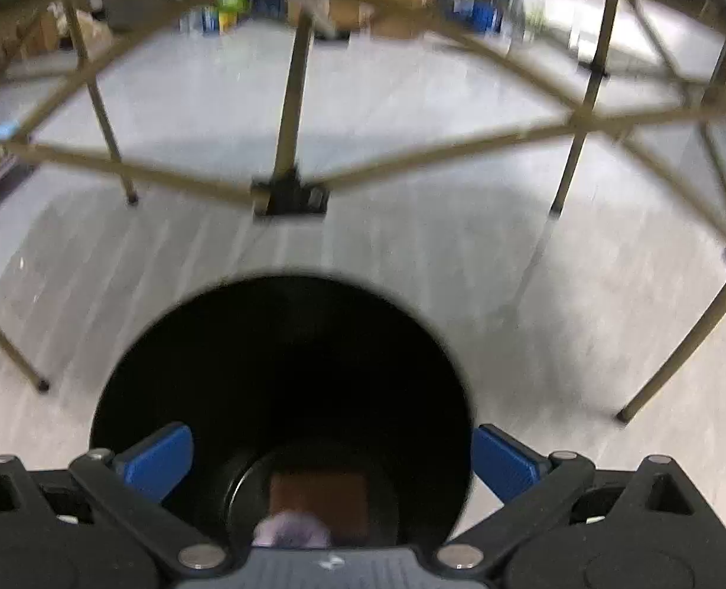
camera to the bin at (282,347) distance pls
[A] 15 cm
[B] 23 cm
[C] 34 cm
[C]
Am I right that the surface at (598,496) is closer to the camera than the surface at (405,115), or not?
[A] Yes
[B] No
[A]
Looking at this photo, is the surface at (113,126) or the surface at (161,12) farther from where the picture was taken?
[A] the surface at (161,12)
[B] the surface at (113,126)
[B]
